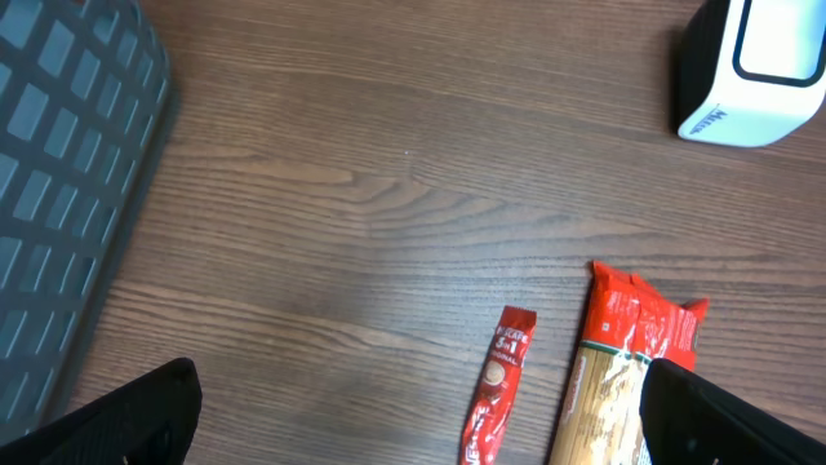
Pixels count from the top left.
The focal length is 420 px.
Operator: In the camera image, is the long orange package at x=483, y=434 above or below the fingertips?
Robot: below
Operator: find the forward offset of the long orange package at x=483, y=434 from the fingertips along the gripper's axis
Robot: approx. 13.9 centimeters
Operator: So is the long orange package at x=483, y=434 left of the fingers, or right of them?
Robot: right
